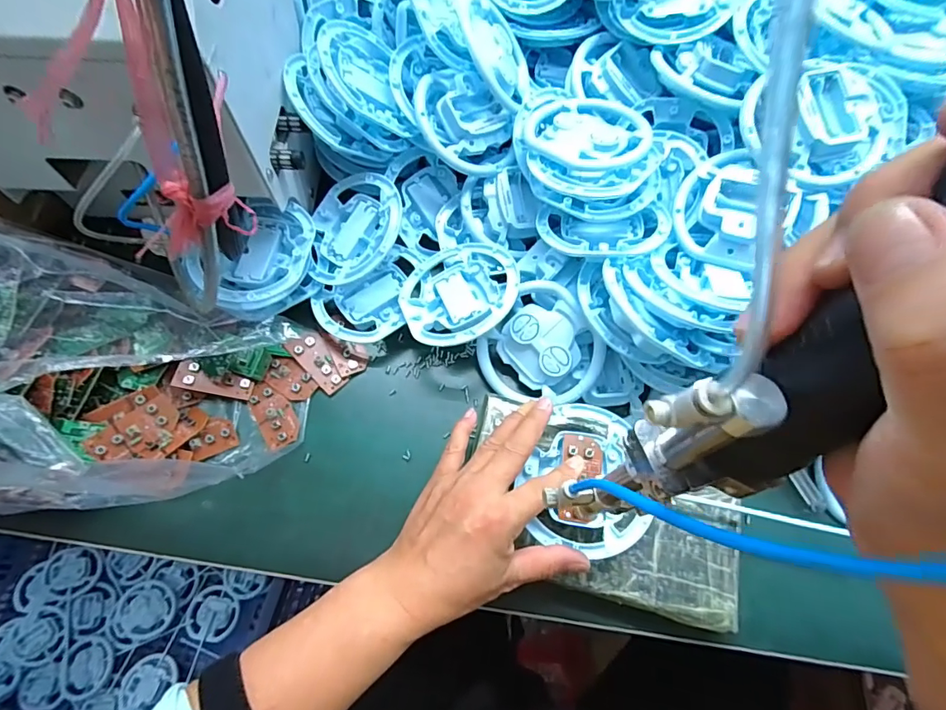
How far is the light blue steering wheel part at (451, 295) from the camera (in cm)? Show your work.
Edge pixels: (398, 295), (518, 295)
True span ≈ 10.2 cm
Span in the image = 518 - 398 = 120 px
Focal length ≈ 480 px
Depth = focal length · true span / span in the image = 480 · 10.2 / 120 = 40.8 cm
